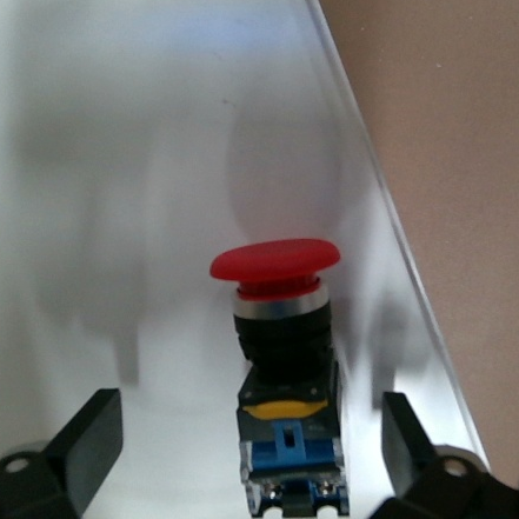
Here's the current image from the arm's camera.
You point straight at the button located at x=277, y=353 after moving 0.3 in right and 1.2 in up.
